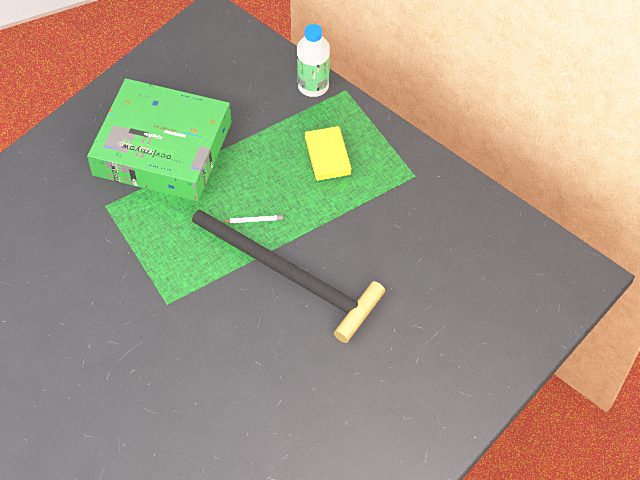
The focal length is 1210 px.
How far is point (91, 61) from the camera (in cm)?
342.7
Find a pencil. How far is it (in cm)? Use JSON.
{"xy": [254, 219], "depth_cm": 203.7}
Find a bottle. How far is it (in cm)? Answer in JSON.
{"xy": [313, 62], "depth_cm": 211.1}
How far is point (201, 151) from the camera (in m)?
2.051
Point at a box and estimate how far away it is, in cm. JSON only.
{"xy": [160, 139], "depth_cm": 206.4}
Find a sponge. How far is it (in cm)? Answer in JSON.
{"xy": [328, 154], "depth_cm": 208.9}
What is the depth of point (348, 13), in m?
2.501
